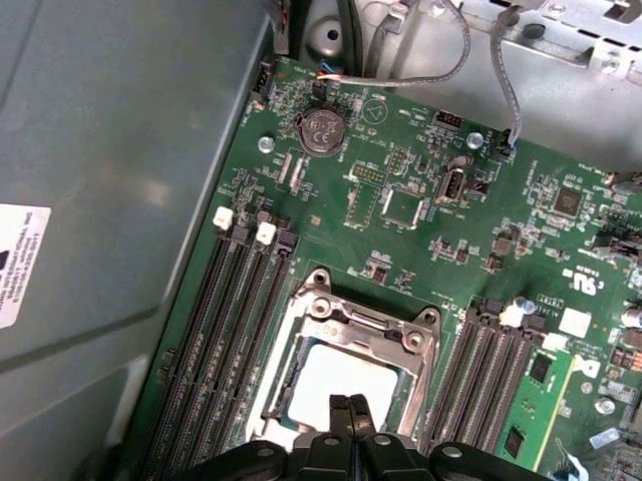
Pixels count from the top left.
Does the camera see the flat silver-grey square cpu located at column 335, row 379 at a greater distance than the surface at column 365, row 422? yep
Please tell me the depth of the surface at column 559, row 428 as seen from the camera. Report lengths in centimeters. 18.8
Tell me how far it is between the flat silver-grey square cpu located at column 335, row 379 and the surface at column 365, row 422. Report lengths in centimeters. 5.8
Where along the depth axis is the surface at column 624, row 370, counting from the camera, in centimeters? 18.8
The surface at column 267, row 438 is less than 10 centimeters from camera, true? nope
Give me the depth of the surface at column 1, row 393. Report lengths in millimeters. 99
